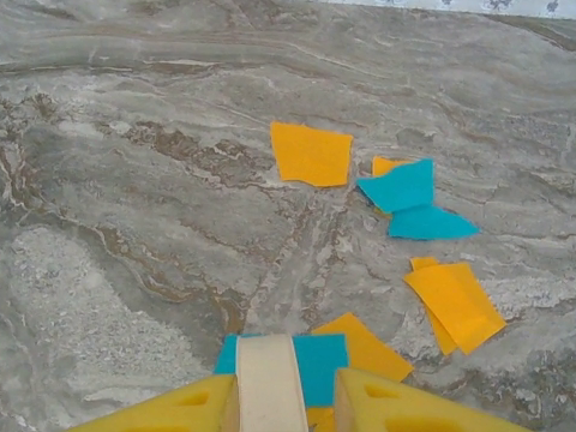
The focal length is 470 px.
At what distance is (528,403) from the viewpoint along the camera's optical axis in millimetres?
282

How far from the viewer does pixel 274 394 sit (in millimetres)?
100

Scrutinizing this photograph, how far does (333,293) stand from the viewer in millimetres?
311

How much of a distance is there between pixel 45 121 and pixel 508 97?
40.5 cm

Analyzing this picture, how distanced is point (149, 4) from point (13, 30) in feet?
0.423

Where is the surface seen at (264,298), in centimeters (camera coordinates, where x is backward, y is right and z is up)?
(-30.6, -1.5, -5.4)

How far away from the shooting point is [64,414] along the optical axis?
25.7cm

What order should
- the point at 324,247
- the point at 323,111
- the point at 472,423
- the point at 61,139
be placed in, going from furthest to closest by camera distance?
the point at 323,111 > the point at 61,139 > the point at 324,247 > the point at 472,423

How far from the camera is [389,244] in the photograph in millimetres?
337

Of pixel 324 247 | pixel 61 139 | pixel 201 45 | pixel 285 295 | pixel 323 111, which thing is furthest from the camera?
pixel 201 45

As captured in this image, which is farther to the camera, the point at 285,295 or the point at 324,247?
the point at 324,247

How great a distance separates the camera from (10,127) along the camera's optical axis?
36.6 centimetres

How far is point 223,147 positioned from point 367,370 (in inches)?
7.85

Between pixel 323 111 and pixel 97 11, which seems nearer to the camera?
pixel 323 111

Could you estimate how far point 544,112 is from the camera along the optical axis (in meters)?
0.427

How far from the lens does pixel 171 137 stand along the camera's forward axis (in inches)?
14.71

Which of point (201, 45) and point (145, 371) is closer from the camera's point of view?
point (145, 371)

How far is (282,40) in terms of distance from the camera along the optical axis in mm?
453

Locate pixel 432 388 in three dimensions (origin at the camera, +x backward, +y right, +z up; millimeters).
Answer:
(-282, 87, -104)

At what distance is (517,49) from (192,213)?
0.371 m

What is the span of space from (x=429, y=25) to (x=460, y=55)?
0.051 metres

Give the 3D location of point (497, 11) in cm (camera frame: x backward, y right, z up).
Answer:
(-50.5, 22.6, 22.1)

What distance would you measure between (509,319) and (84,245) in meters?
0.289
